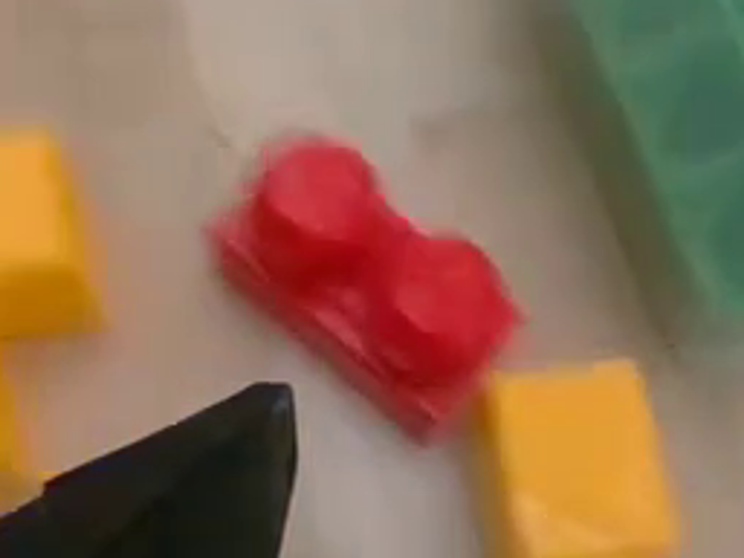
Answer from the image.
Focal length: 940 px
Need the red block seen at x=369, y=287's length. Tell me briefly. At full length, the red block seen at x=369, y=287 measures close to 2.2 inches.
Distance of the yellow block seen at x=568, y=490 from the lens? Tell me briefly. In this image, the depth of the yellow block seen at x=568, y=490 is roughly 6.5 inches.
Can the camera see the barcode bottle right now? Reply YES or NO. NO.
